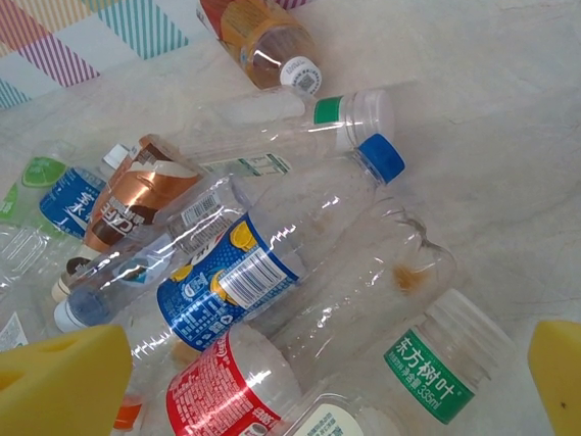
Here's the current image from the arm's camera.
Input: sideways offset the green-labelled bottle at pixel (440, 370) vs gripper
[A] left by 4.9 centimeters
[B] right by 4.9 centimeters
Output: B
Input: What depth does the camera see the green-labelled bottle at pixel (440, 370) at?
[A] 17.1 centimeters
[B] 9.8 centimeters
[C] 51.7 centimeters
[D] 29.7 centimeters
Output: A
Input: Looking through the wrist camera, do I go up or down to face the green-labelled bottle at pixel (440, 370) head-on?
[A] down
[B] up
Output: A
